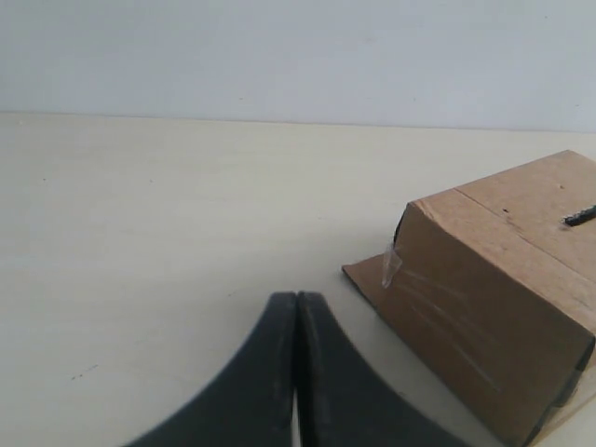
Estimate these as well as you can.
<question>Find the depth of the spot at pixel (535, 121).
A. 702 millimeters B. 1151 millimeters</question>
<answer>A</answer>
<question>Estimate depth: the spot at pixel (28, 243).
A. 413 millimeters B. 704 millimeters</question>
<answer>A</answer>
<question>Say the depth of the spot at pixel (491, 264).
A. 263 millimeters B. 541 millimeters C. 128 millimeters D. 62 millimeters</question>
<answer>A</answer>
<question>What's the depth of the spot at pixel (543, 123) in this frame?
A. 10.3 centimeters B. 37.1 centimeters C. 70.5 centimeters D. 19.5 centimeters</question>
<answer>C</answer>
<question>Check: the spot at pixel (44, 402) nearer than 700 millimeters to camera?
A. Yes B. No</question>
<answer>A</answer>
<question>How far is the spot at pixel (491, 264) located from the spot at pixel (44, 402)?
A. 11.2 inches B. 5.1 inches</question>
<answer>A</answer>
